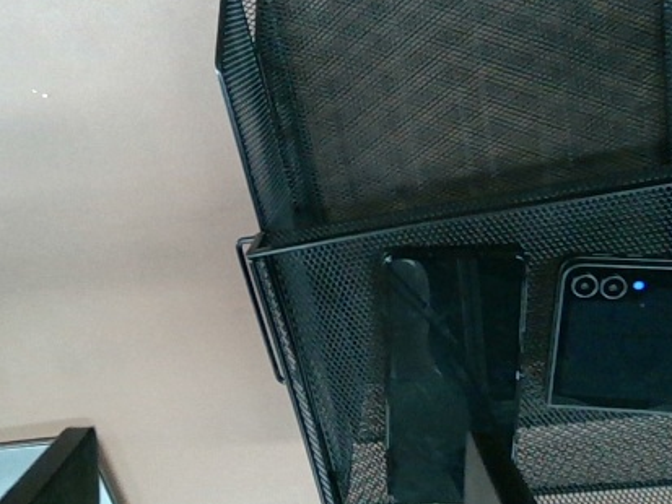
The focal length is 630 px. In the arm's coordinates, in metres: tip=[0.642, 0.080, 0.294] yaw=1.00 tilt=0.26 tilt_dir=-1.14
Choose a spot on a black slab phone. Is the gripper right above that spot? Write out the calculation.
Black slab phone: pixel (635, 317)
Going straight down, the gripper lands at: (367, 168)
Error right in the image ~ 0.139 m
Error up in the image ~ -0.035 m
Image right, in the arm's axes = (cos(yaw), sin(yaw)) = (cos(1.00), sin(1.00)) = (0.540, 0.841)
Image up, in the arm's axes = (-sin(yaw), cos(yaw)) = (-0.841, 0.540)
Move = error right * image right + error up * image up = 0.139 * (0.540, 0.841) + (-0.035) * (-0.841, 0.540) = (0.104, 0.098) m
Target = tip + move = (0.642, 0.080) + (0.104, 0.098) = (0.746, 0.178) m
Length of the move = sqrt(0.104**2 + 0.098**2) = 0.143 m
Lined up (within 0.02 m)? 0.143 >= 0.02, so no
